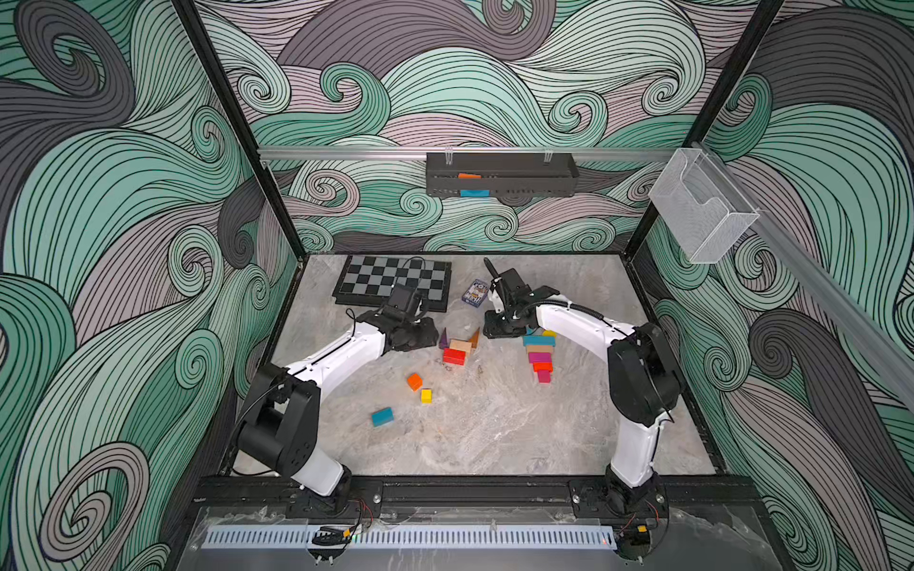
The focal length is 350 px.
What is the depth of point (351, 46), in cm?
79.3
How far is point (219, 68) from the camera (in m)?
0.805
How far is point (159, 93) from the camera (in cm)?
67.4
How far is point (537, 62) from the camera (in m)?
0.817
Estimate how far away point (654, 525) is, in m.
0.713
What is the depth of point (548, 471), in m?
0.791
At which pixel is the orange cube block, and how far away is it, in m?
(415, 382), 0.901 m
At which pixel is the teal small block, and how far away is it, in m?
(386, 415), 0.857 m
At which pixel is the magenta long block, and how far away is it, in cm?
(534, 357), 97.9 cm
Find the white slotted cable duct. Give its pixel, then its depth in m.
(572, 537), 0.713 m
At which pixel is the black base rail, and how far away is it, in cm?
(700, 498), 76.1 cm
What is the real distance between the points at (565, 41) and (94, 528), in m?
1.267
